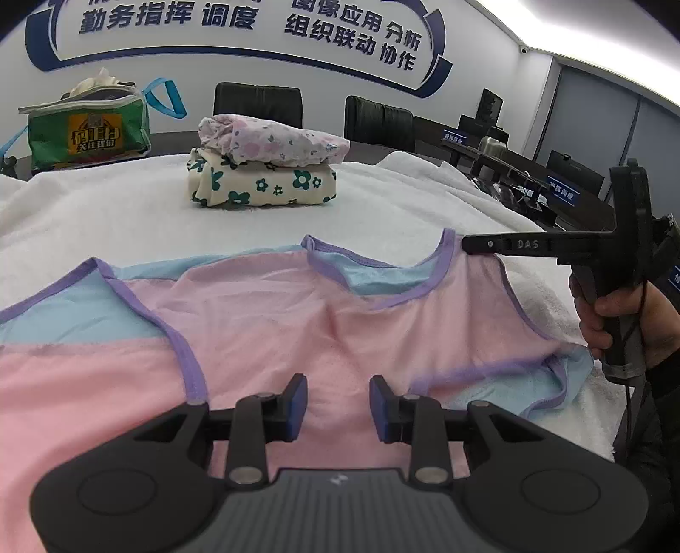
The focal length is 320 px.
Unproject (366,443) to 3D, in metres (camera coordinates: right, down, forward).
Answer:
(0.013, 0.068, 0.149)

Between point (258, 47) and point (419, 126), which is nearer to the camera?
point (258, 47)

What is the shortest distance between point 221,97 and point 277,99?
0.30 meters

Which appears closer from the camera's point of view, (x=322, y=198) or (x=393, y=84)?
(x=322, y=198)

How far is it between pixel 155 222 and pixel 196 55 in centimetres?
237.5

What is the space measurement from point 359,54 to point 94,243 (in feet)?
9.69

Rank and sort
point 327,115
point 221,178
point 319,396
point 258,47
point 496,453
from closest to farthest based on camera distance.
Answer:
point 496,453, point 319,396, point 221,178, point 258,47, point 327,115

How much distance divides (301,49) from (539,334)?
2.77 metres

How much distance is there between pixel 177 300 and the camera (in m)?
0.20

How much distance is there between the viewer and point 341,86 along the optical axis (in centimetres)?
231.5

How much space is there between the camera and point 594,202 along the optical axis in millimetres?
1579

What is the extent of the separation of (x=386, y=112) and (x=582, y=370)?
1776 mm

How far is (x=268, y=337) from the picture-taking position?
194 mm

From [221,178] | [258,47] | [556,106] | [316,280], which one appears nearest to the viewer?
[316,280]

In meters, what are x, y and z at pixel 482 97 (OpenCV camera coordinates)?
(1.753, -2.598, 2.967)

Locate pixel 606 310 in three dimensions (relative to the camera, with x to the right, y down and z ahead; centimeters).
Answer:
(20.5, 0.2, 17.9)

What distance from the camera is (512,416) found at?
0.264ft

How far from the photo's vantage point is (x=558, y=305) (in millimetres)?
334

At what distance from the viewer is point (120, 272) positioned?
0.682 feet

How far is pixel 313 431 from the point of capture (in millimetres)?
148

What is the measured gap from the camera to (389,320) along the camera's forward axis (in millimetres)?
222

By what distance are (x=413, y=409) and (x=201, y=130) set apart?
1.286ft

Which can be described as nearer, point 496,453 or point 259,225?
point 496,453
